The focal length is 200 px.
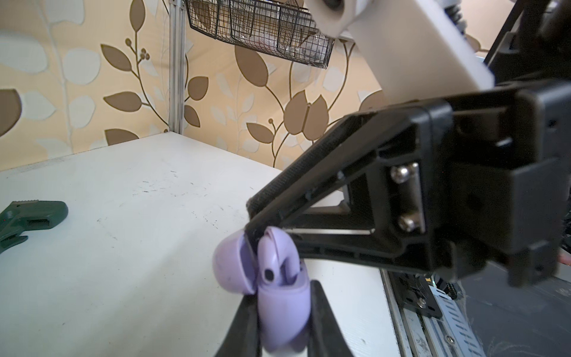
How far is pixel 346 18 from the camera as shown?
85 millimetres

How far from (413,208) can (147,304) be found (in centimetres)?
29.4

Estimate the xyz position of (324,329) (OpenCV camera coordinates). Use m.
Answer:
(0.013, 0.047, 0.065)

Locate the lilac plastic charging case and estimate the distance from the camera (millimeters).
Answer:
(284, 318), 68 millimeters

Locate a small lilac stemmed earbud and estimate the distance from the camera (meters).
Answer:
[273, 258], 0.076 meters

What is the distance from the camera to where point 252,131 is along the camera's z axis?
723 millimetres

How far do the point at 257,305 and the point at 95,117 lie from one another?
2.178 feet

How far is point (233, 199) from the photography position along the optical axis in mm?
460

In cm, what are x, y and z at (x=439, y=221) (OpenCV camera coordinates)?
(6.1, 1.6, 7.8)

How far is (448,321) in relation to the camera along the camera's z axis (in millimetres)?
317

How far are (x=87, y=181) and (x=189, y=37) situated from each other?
52.5 cm

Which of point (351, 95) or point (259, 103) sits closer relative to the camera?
point (351, 95)

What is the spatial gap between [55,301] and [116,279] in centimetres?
5.1

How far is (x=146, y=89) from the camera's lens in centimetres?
61.4

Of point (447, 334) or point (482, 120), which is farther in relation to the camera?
point (447, 334)

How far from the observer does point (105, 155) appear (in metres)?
0.481

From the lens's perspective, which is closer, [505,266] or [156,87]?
[505,266]

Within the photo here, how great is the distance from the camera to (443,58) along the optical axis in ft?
0.250

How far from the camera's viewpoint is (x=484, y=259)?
77 millimetres
